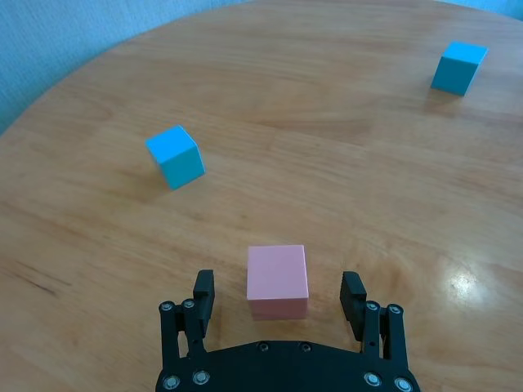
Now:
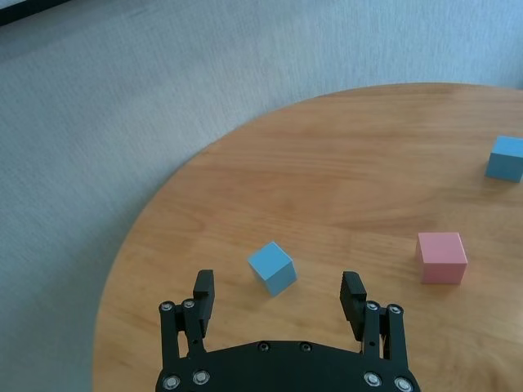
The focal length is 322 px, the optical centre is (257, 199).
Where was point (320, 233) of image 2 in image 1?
[242, 129]
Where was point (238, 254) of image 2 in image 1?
[143, 145]
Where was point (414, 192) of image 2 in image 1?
[354, 97]
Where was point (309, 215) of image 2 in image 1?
[234, 111]
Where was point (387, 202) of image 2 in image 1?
[323, 104]
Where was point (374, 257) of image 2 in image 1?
[296, 156]
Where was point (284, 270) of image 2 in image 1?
[187, 157]
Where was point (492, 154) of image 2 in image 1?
[442, 59]
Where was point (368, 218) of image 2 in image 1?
[298, 118]
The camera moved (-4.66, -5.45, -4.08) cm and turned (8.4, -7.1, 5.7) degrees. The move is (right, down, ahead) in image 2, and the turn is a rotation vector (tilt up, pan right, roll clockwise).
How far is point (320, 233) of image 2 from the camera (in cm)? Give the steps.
Same point in image 1: (242, 129)
Lens distortion: small
Corrected for the turn = (242, 129) rotated by (-8.4, 7.1, -5.7) degrees = (277, 177)
Shift in y = 177 - 233 = -56 px
Pixels from centre = 177 - 199 = -22 px
Depth = (focal length * move down - pixels from centre * move ahead) / shift = (322 * (-5.45) - (-22) * (-4.08)) / (-56) = (-1754.9 - 89.76) / (-56) = -1844.66 / (-56) = 32.9 cm
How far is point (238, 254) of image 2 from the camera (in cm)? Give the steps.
Same point in image 1: (143, 145)
Lens distortion: small
Corrected for the turn = (143, 145) rotated by (-8.4, 7.1, -5.7) degrees = (185, 203)
Shift in x = 185 - 238 = -53 px
Pixels from centre = 185 - 257 = -72 px
Depth = (focal length * move right - pixels from centre * move ahead) / shift = (322 * (-4.66) - (-72) * (-4.08)) / (-53) = (-1500.52 - 293.76) / (-53) = -1794.28 / (-53) = 33.9 cm
